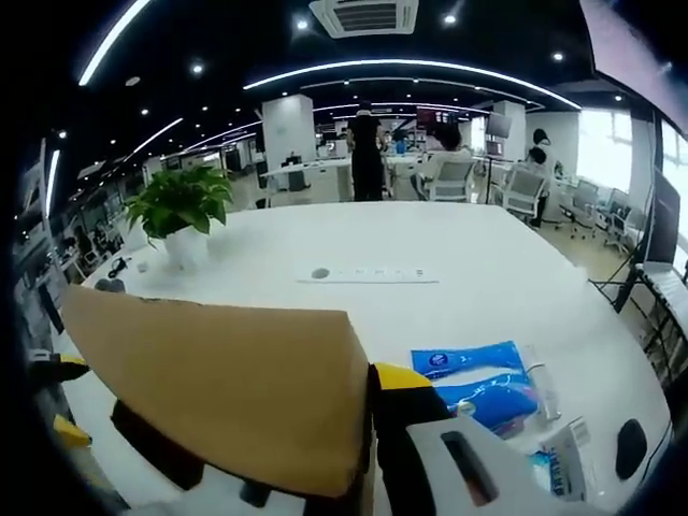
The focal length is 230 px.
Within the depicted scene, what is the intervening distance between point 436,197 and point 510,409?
238.8cm

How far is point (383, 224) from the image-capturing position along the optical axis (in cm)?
72.3

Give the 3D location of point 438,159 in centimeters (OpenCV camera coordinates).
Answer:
(74.7, -100.8, 196.0)

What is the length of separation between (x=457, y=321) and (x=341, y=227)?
49.2cm

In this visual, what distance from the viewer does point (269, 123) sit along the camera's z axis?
14.710 ft

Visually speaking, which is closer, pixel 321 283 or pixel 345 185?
pixel 321 283

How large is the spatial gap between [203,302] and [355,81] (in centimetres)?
559.4

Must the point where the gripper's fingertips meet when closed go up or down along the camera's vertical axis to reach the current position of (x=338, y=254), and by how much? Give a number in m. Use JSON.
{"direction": "up", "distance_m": 0.077}

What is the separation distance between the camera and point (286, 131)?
464.3 cm

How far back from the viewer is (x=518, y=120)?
13.181ft

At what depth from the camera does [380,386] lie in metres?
0.088

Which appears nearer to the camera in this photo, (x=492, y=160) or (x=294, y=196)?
(x=492, y=160)

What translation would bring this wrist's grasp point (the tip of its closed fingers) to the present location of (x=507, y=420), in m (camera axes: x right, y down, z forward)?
(0.133, 0.100, 0.019)

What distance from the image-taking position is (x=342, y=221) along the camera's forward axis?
29.95 inches

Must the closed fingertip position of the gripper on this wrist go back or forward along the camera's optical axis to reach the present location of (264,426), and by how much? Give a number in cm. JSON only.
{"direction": "back", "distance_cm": 7.2}

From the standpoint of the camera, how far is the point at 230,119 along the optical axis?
14.636ft

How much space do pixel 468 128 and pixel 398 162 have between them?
4121mm

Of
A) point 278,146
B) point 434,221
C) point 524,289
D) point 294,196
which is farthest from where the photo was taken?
point 278,146

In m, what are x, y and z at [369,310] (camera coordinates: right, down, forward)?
(0.013, 0.080, 0.378)

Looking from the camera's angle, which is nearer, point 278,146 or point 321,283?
point 321,283

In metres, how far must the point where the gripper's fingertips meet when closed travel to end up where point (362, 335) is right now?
0.208

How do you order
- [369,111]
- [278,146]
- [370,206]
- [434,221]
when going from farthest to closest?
[278,146] → [369,111] → [370,206] → [434,221]

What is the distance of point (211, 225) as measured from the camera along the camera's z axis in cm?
92.1

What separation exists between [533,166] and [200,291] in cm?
298.0

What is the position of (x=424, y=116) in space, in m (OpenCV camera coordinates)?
(0.884, -2.069, 2.633)

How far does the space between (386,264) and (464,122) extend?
21.610 ft

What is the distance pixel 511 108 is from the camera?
3.923 meters
